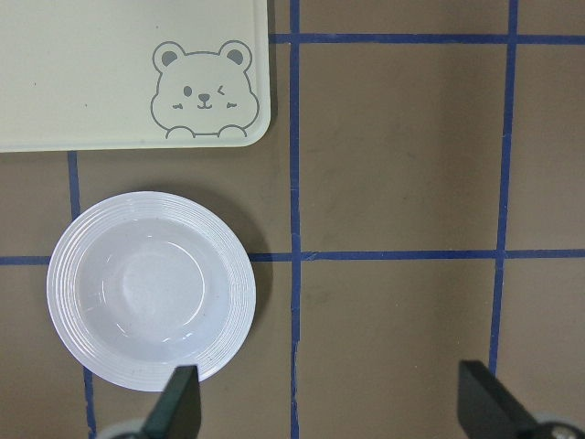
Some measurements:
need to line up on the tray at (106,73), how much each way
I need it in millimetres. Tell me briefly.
I'd say 212 mm to the left and 179 mm up.
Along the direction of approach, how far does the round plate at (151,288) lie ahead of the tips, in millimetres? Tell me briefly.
Around 318 mm to go.
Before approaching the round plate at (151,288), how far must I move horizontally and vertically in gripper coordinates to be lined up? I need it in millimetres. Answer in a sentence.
It's 176 mm to the left and 56 mm down in the gripper's frame.
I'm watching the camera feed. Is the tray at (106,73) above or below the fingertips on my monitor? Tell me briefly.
The tray at (106,73) appears above the fingertips in the photo.
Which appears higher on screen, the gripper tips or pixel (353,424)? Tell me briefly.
In the image, the gripper tips appear higher than pixel (353,424).
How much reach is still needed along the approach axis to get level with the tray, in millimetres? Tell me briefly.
310 mm along the approach axis.
